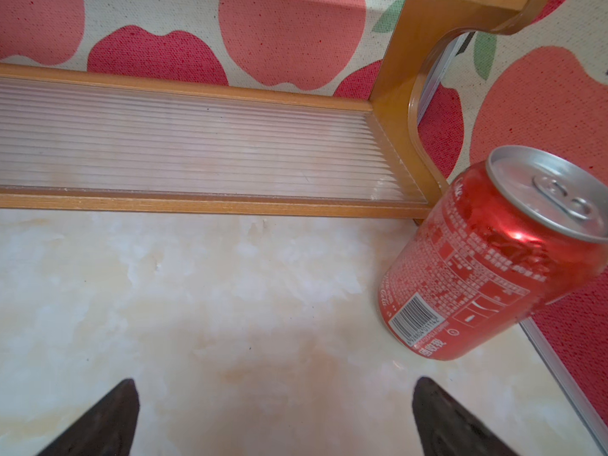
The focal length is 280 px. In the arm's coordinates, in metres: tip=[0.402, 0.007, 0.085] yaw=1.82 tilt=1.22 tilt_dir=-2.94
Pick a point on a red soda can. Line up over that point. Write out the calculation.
Red soda can: pixel (521, 230)
Going straight down, the gripper lands at: (252, 442)
Error right in the image ≈ 0.098 m
Error up in the image ≈ 0.056 m
Image right, in the arm's axes = (cos(yaw), sin(yaw)) = (cos(1.82), sin(1.82)) = (-0.247, 0.969)
Image up, in the arm's axes = (-sin(yaw), cos(yaw)) = (-0.969, -0.247)
Move = error right * image right + error up * image up = 0.098 * (-0.247, 0.969) + 0.056 * (-0.969, -0.247) = (-0.078, 0.081) m
Target = tip + move = (0.402, 0.007) + (-0.078, 0.081) = (0.324, 0.088) m
Distance to move = sqrt((-0.078)^2 + 0.081^2) = 0.112 m
Lined up already (within 0.02 m)? 0.112 >= 0.02, so no
